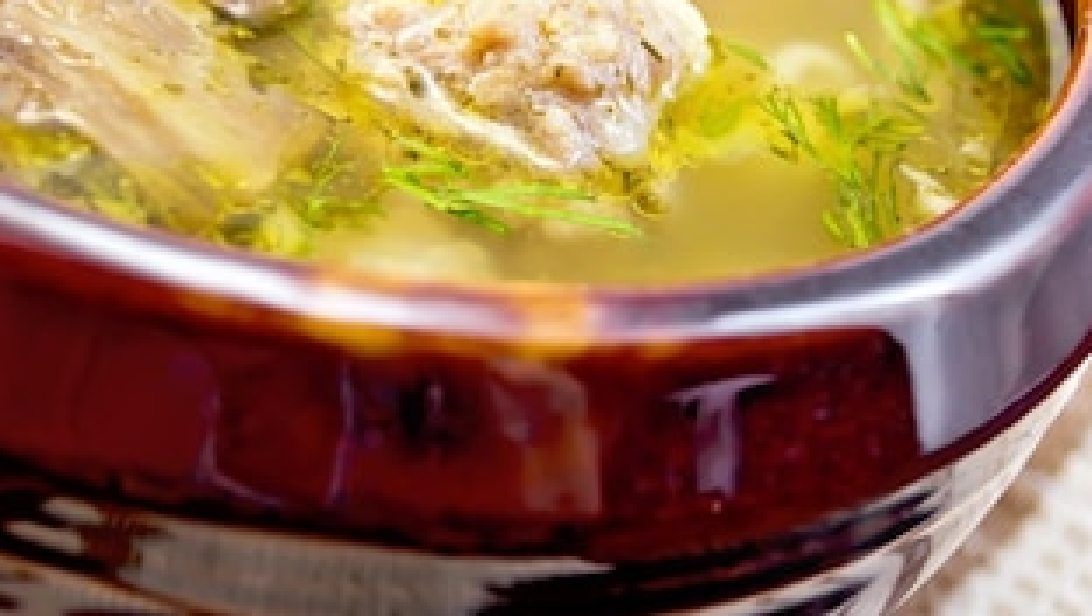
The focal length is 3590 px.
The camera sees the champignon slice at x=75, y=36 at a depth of 0.27 metres.
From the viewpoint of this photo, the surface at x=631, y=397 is 0.24 metres away.
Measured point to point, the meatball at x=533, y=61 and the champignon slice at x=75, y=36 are 0.04 metres apart.
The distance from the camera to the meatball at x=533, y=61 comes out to 0.28 metres.
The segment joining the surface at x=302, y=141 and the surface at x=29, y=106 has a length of 0.02 metres.
